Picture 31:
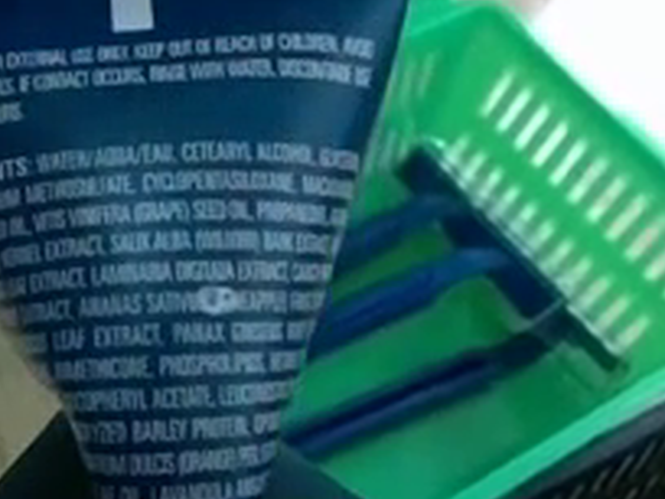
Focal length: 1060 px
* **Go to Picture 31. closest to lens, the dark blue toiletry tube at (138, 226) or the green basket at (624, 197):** dark blue toiletry tube
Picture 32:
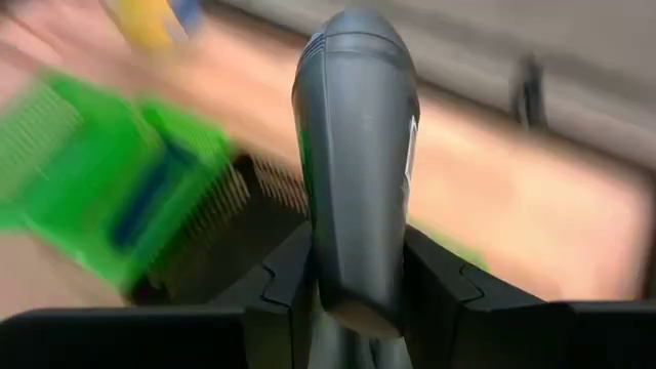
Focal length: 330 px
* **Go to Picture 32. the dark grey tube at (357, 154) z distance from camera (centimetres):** 8
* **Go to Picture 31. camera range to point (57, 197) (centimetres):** 8
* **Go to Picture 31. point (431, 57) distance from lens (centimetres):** 31
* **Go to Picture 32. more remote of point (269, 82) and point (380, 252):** point (269, 82)
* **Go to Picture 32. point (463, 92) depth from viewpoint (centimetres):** 36
